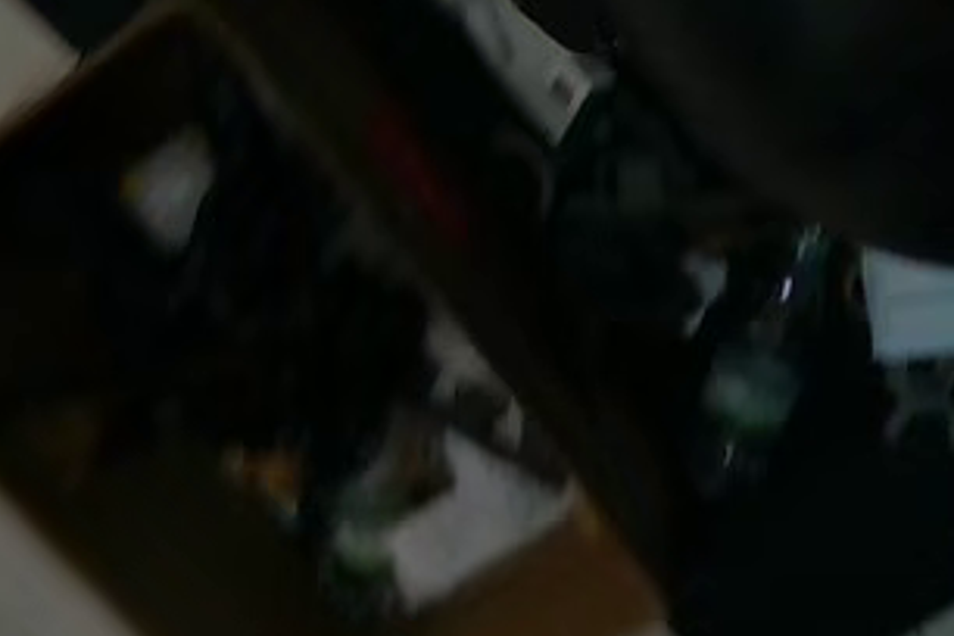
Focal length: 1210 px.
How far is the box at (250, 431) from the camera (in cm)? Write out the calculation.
Real size ≈ 31.7 cm
Opposite edges: (76, 568), (532, 210)
Apparent size = √((532 − 76)² + (568 − 210)²) = 580 px
Depth = focal length × real size ÷ apparent size = 1210 × 31.7 ÷ 580 = 66.1 cm
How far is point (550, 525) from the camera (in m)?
0.774
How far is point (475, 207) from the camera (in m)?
0.707
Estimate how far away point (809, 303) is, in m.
0.746
